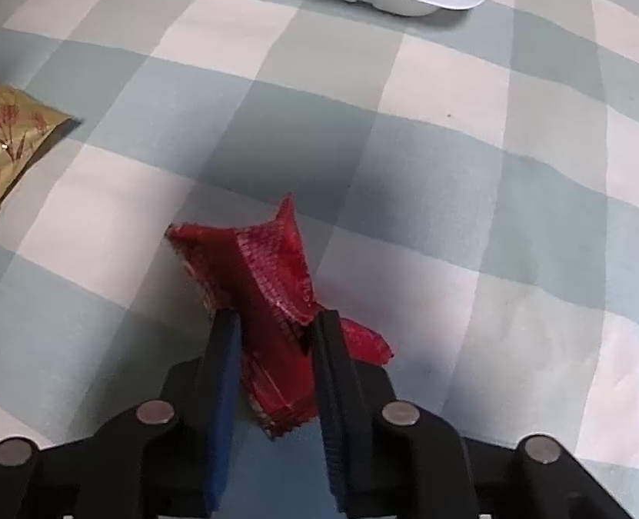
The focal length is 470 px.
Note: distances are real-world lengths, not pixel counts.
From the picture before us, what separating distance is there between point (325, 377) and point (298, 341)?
23mm

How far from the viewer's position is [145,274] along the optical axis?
0.495 feet

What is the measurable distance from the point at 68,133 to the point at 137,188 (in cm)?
4.6

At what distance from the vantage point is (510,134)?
0.180m

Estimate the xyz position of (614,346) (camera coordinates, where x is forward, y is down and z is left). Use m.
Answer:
(0.148, 0.035, -0.109)

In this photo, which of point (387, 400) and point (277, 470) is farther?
point (277, 470)

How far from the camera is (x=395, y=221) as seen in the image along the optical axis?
0.162 m

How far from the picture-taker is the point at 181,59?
0.615ft

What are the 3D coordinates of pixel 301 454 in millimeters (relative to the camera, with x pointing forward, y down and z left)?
(133, 59, 4)

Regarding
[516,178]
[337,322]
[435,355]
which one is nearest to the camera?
[337,322]

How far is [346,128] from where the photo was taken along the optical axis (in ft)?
0.579

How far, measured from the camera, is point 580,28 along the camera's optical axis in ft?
0.701

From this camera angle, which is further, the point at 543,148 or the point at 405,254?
the point at 543,148

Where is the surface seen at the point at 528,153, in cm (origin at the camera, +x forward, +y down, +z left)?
(17.6, -4.1, -8.7)

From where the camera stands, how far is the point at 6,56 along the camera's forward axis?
7.37 inches

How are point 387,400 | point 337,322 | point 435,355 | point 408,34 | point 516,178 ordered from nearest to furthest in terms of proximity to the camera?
point 387,400, point 337,322, point 435,355, point 516,178, point 408,34

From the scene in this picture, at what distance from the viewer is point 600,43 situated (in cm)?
21.1

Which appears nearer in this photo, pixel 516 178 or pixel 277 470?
pixel 277 470

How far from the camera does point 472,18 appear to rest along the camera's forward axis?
208 mm

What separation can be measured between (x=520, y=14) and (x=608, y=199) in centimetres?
11.5

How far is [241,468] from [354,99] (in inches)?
5.62

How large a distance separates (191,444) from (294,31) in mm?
184

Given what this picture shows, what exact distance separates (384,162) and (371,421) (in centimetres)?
11.2
